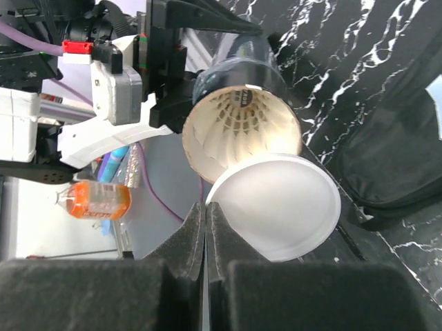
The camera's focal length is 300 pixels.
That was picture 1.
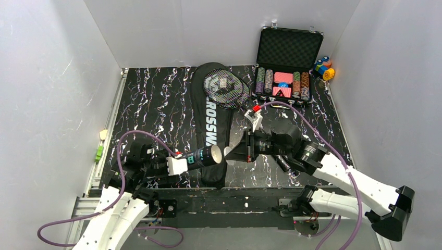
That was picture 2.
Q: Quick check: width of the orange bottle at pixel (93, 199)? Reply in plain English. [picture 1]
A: I'd estimate 9.9 centimeters.
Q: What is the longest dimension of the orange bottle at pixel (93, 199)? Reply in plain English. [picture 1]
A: Probably 18.3 centimeters.
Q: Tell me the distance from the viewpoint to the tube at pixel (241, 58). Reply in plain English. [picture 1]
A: The tube at pixel (241, 58) sits about 19.7 centimeters away.
